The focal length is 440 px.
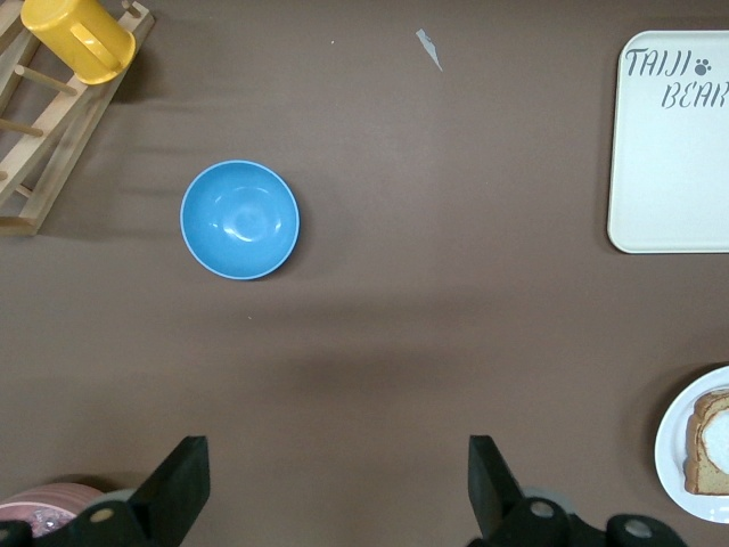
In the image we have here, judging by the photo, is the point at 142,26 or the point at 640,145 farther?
the point at 640,145

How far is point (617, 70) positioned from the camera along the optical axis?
537 mm

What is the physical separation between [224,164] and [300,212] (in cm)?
10.6

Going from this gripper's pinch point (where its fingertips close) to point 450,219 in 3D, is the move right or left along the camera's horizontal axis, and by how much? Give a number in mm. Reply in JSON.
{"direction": "right", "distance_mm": 114}

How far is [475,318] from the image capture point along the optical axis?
0.576m

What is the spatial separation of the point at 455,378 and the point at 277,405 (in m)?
0.239

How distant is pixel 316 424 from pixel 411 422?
129 millimetres

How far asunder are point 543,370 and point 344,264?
0.301 m

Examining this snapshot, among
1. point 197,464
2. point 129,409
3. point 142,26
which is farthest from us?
point 129,409

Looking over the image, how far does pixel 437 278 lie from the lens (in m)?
0.568

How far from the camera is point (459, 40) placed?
1.740 ft

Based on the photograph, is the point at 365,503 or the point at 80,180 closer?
the point at 80,180

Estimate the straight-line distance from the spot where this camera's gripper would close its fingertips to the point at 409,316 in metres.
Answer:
0.415

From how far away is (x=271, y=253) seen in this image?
539 millimetres

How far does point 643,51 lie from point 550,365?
16.07 inches

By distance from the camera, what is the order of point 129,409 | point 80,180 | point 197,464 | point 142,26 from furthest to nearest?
1. point 129,409
2. point 80,180
3. point 142,26
4. point 197,464

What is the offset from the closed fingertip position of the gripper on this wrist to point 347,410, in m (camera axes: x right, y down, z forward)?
(-0.017, 0.115, 0.426)

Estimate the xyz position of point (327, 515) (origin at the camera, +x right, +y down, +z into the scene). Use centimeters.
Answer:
(-5.7, 33.0, 61.1)

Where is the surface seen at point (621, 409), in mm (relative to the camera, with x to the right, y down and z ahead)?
(345, 179, 597)

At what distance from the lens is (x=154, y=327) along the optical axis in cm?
57.1

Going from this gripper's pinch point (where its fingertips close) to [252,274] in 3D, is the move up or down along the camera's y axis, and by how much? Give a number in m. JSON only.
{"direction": "up", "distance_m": 0.068}

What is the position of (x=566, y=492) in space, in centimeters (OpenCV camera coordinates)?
(27.8, 30.0, 61.2)

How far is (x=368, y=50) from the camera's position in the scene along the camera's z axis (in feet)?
1.739

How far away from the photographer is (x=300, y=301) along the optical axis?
22.41 inches

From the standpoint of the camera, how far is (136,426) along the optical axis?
589mm

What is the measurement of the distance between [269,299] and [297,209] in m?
0.132
